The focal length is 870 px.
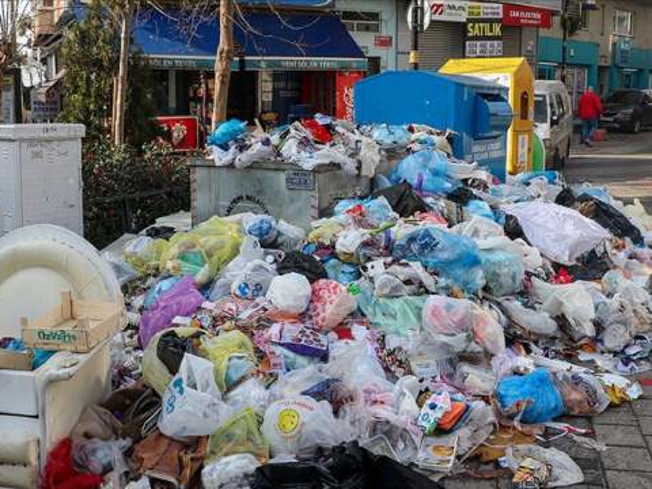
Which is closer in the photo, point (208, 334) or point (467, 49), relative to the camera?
point (208, 334)

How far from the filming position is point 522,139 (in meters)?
13.3

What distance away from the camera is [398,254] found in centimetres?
621

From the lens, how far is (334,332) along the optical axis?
5362 millimetres

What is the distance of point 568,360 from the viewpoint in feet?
18.9

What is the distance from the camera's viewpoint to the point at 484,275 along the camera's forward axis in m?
6.10

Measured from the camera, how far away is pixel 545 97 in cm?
1823

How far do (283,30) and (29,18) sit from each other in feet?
18.9

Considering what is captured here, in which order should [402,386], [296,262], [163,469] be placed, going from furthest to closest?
[296,262]
[402,386]
[163,469]

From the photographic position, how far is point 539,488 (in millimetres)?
3973

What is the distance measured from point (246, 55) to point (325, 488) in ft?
54.2

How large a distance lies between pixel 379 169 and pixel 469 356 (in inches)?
127

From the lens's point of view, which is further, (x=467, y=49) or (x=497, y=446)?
(x=467, y=49)

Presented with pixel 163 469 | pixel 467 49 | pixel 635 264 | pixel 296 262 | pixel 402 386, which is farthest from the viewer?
pixel 467 49

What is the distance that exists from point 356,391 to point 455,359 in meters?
0.89

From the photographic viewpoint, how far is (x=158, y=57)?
17686 mm

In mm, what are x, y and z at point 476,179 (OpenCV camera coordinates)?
(1458, -627, 8500)

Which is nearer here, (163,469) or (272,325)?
(163,469)

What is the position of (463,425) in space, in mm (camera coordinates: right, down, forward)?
(701, 922, 4445)

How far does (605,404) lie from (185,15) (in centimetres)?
1466

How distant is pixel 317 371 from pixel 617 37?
129ft

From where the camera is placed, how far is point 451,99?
957 cm

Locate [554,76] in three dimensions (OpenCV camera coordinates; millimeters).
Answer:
(9182, -6733, 35178)
